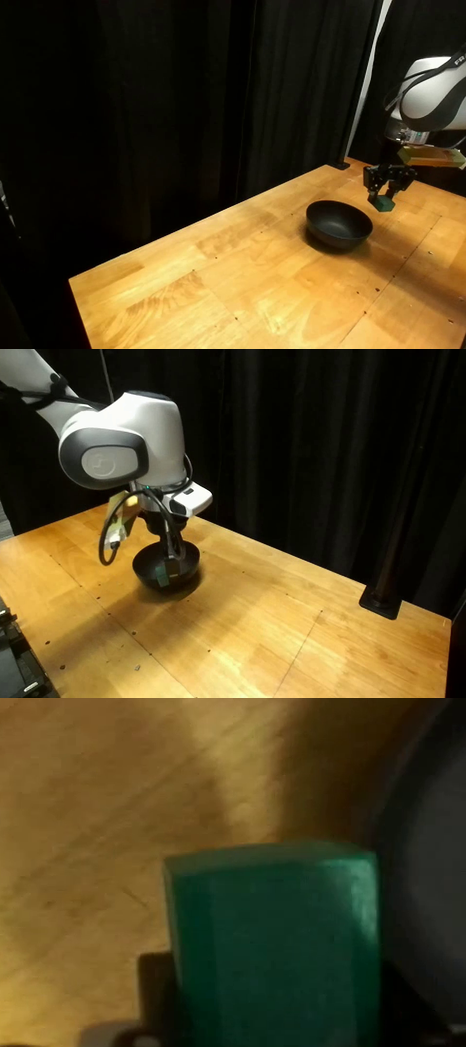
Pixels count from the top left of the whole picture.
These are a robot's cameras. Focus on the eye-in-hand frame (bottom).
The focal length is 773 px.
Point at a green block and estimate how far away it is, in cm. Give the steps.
Pixel: (275, 958)
Endpoints: (175, 964), (379, 947)
Apparent size = sqrt((379 - 175)**2 + (964 - 947)**2) = 205 px
True size ~ 3.8 cm
Depth = focal length * true size / apparent size = 773 * 3.8 / 205 = 14.3 cm
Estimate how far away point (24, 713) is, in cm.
23.5
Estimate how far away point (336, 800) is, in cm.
24.8
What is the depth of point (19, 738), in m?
0.24
